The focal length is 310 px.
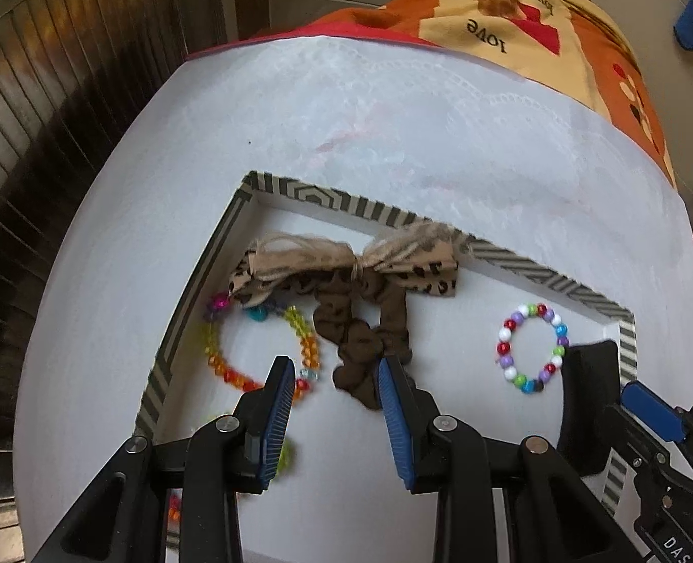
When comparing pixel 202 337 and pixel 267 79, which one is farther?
pixel 267 79

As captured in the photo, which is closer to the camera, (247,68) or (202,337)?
(202,337)

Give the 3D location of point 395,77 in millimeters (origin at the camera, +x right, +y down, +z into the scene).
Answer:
(44, -182, 232)

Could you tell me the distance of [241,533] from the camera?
5.11 inches

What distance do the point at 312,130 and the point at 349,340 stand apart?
0.567ft

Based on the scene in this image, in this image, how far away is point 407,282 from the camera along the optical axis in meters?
0.188

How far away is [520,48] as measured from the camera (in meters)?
0.241

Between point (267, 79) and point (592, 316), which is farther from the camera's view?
point (267, 79)

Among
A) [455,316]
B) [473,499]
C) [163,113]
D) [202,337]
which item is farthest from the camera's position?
[163,113]

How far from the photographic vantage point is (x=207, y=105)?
0.234 meters

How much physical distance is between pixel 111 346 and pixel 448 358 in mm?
222

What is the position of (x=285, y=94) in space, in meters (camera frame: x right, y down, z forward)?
(-0.053, -0.165, 0.234)

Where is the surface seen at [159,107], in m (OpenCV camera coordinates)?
(-0.183, -0.174, 0.232)

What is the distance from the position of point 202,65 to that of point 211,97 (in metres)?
0.065

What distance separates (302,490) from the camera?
14.7 centimetres

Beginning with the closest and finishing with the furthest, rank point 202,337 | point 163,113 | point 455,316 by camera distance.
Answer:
point 202,337 < point 455,316 < point 163,113

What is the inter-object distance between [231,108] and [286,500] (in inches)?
11.93

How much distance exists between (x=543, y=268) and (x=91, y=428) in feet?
1.064

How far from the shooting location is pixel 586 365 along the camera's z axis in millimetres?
171

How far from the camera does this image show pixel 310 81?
0.233 m

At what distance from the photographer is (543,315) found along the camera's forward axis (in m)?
0.204

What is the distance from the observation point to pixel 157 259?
0.607 ft

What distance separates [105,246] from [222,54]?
0.747ft
